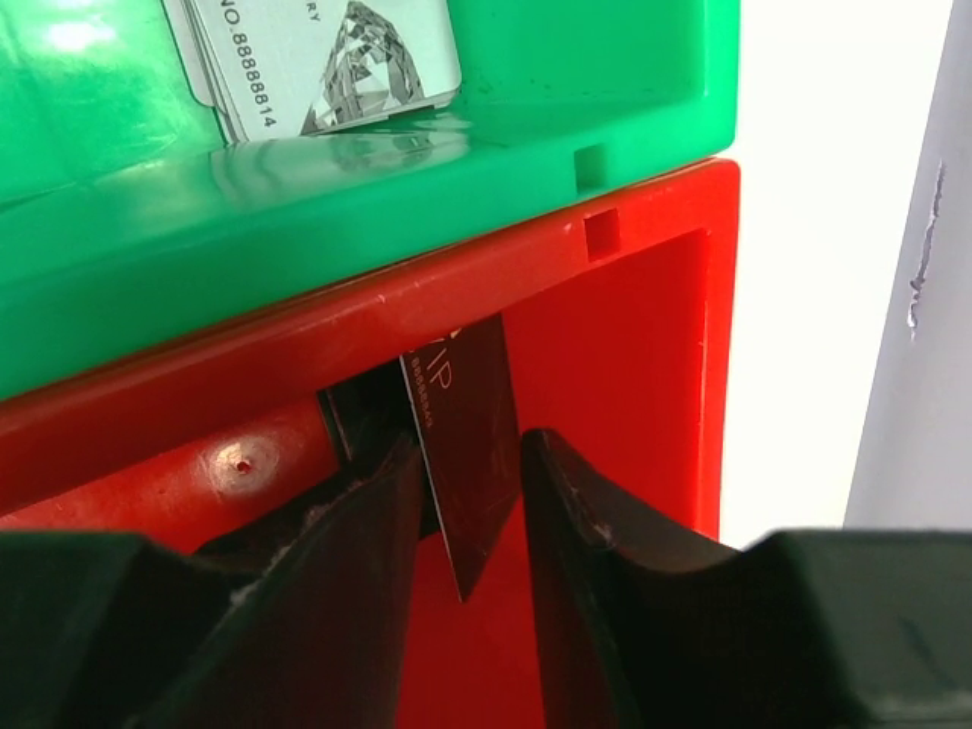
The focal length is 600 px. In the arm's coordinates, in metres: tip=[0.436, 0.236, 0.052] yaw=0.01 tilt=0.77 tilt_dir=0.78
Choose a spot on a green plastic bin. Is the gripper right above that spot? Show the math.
Green plastic bin: at (146, 231)
Where the gripper would land: (412, 393)
Offset right in the image ≈ -0.067 m
Offset up in the image ≈ 0.061 m
Image right, in the arm's axes = (cos(yaw), sin(yaw)) = (cos(0.01), sin(0.01)) = (1.000, 0.010)
Image up, in the arm's axes = (-sin(yaw), cos(yaw)) = (-0.010, 1.000)
Move = offset right * image right + offset up * image up = -0.067 * (1.000, 0.010) + 0.061 * (-0.010, 1.000) = (-0.068, 0.060) m
New position = tip + move = (0.436, 0.236) + (-0.068, 0.060) = (0.368, 0.296) m
Length of the move = sqrt((-0.068)^2 + 0.060^2) = 0.091 m
Lined up (within 0.02 m)? 0.091 >= 0.02, so no
